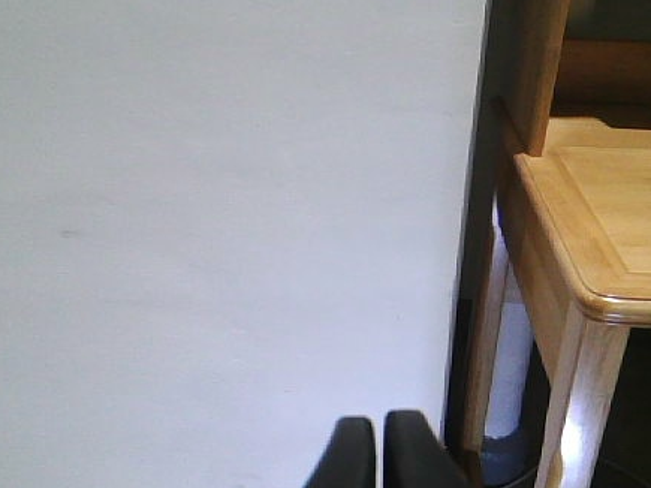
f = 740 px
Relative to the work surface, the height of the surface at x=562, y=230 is 0.00 m.
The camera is 0.30 m above the work surface.
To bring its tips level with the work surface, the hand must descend 0.21 m.
